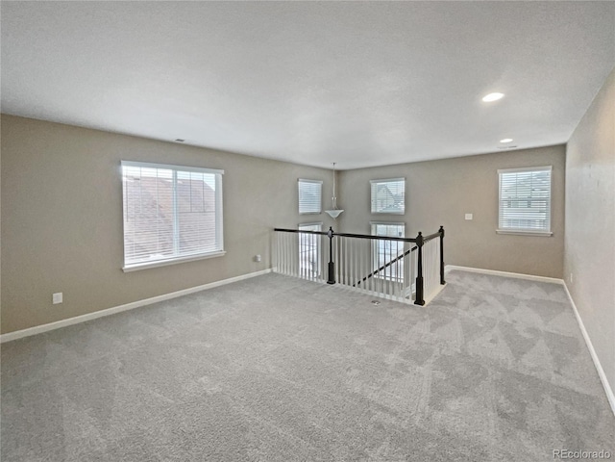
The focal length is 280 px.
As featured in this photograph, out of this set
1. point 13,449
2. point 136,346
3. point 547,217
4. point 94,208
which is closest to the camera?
point 13,449

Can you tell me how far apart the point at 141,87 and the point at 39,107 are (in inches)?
52.3

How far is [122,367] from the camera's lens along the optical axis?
101 inches

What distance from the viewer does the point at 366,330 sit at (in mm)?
3232

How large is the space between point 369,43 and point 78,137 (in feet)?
12.2

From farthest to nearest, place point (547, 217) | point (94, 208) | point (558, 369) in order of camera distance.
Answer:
point (547, 217), point (94, 208), point (558, 369)

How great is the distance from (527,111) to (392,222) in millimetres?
4147

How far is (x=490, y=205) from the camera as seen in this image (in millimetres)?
5660

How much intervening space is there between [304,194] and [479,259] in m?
4.15

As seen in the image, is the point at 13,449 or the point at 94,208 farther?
the point at 94,208

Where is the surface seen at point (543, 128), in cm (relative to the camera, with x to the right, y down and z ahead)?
(321, -139, 385)

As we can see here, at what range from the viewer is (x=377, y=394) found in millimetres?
2148

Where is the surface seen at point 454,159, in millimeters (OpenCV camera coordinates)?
(3151, -1539, 6078)

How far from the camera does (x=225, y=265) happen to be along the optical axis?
5.32 metres

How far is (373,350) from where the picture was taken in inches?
110

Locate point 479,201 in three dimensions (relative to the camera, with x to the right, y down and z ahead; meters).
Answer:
(3.51, -0.60, 5.79)

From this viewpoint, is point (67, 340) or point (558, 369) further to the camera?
point (67, 340)

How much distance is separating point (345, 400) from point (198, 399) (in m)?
1.09

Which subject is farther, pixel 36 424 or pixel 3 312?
pixel 3 312

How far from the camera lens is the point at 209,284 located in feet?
16.6

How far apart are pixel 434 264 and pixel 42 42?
199 inches

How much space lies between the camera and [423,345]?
114 inches

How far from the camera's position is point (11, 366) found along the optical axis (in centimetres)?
260
